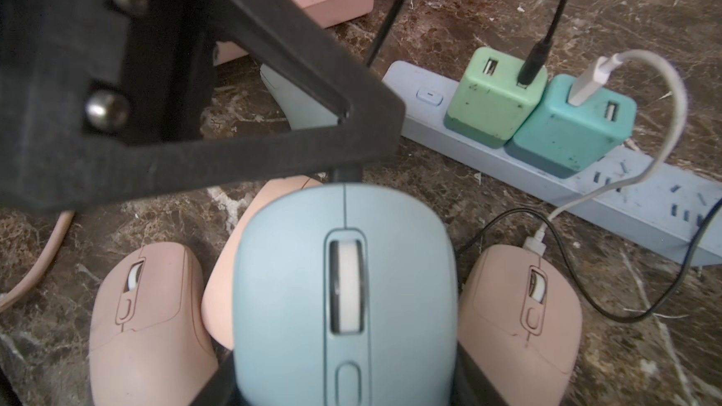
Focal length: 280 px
Ignore everything else; how wide is the plug at pixel x=492, y=103? Answer in meters. Roughly is fine. Return JSON.
Answer:
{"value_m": 0.04}
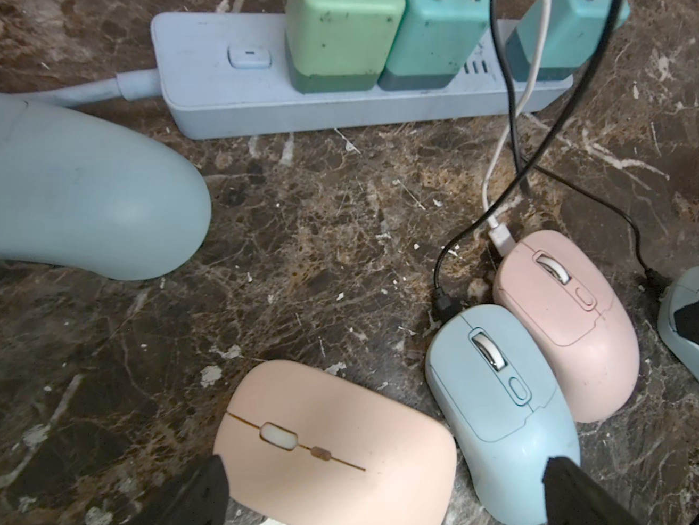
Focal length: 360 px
Ignore everything else; how wide is the pale-pink plastic mouse at pixel x=553, y=290? Answer in meters. Roughly is fine. Return JSON.
Answer:
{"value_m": 0.05}
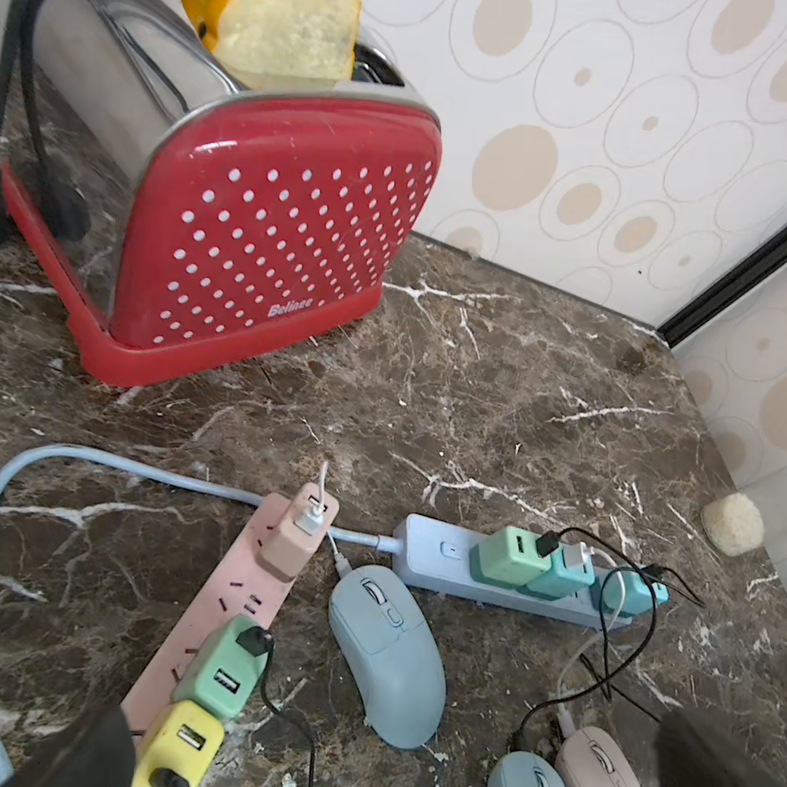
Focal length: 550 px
Ignore everything else; how wide is the blue mouse at pixel x=374, y=616? Answer in meters. Roughly is fine. Return JSON.
Answer:
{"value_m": 0.06}
